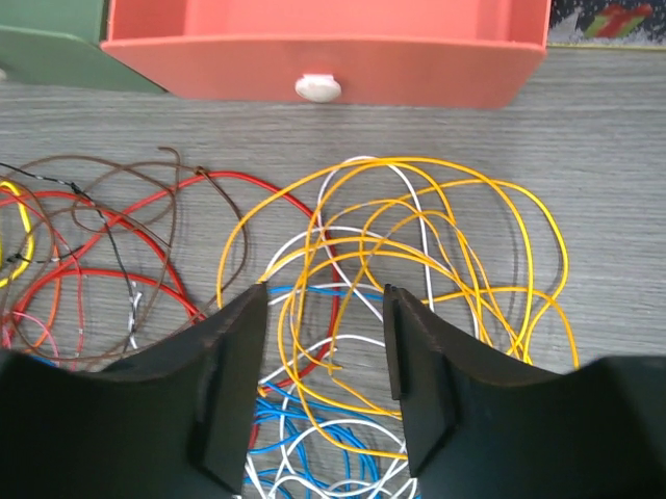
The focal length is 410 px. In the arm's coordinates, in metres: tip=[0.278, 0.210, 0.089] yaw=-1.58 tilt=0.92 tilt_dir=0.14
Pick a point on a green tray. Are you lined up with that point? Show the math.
Green tray: at (49, 36)
Spot straight below the gripper: (353, 287)
Gap right in the image ≈ -0.126 m
Gap up in the image ≈ 0.113 m
Image right, in the arm's axes = (cos(yaw), sin(yaw)) = (cos(-1.58), sin(-1.58)) = (-0.009, -1.000)
Image up, in the arm's axes = (-sin(yaw), cos(yaw)) = (1.000, -0.009)
Move = gap right * image right + gap up * image up = -0.126 * (-0.009, -1.000) + 0.113 * (1.000, -0.009) = (0.114, 0.125) m
New position = tip + move = (0.278, 0.210) + (0.114, 0.125) = (0.392, 0.335) m
Length of the move = sqrt(0.114^2 + 0.125^2) = 0.169 m
Lined up (within 0.02 m)? 0.169 >= 0.02, so no
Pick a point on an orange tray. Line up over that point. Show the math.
Orange tray: at (393, 52)
Spot straight below the gripper: (353, 287)
Gap right in the image ≈ 0.024 m
Gap up in the image ≈ 0.096 m
Image right, in the arm's axes = (cos(yaw), sin(yaw)) = (cos(-1.58), sin(-1.58)) = (-0.009, -1.000)
Image up, in the arm's axes = (-sin(yaw), cos(yaw)) = (1.000, -0.009)
Move = gap right * image right + gap up * image up = 0.024 * (-0.009, -1.000) + 0.096 * (1.000, -0.009) = (0.096, -0.025) m
New position = tip + move = (0.278, 0.210) + (0.096, -0.025) = (0.374, 0.185) m
Length of the move = sqrt(0.096^2 + (-0.025)^2) = 0.099 m
Lined up before the move (within 0.02 m)? 0.099 >= 0.02, so no
